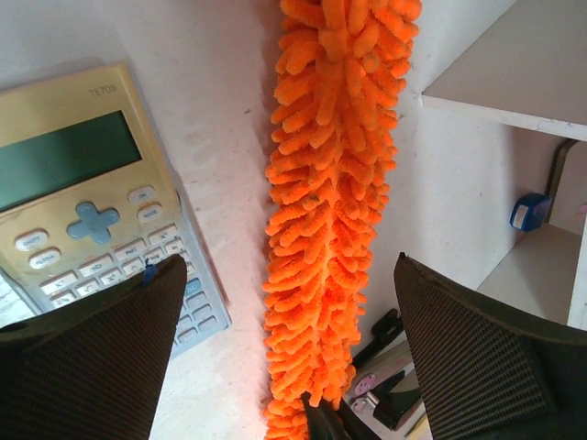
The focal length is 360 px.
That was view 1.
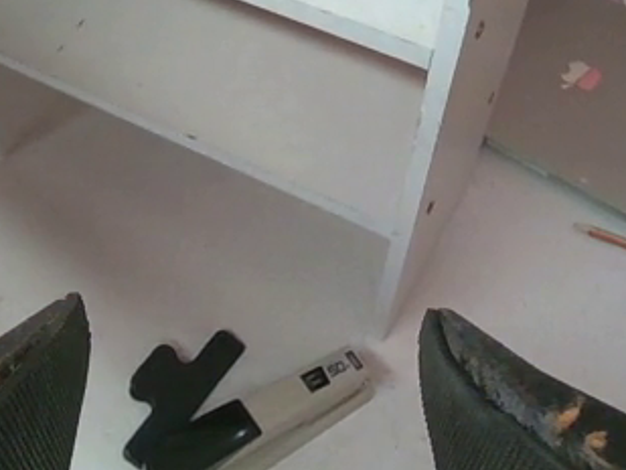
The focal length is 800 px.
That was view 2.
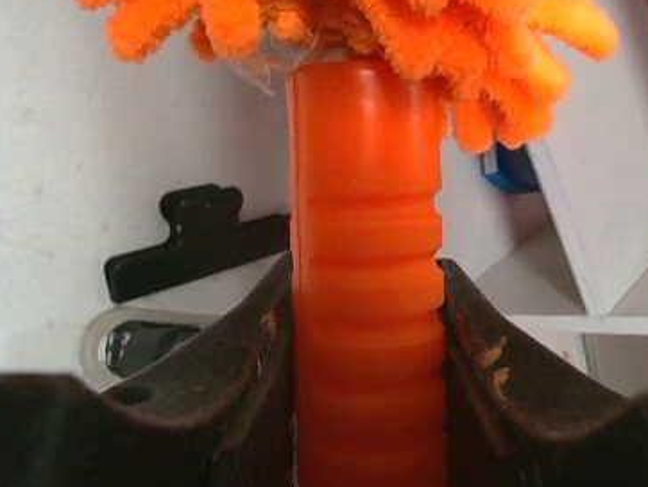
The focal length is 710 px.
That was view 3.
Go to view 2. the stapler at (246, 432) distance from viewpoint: 44 centimeters
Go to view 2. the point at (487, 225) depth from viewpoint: 58 centimeters
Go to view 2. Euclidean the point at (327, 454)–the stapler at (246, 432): 7 centimeters
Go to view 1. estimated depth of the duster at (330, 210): 18 centimeters
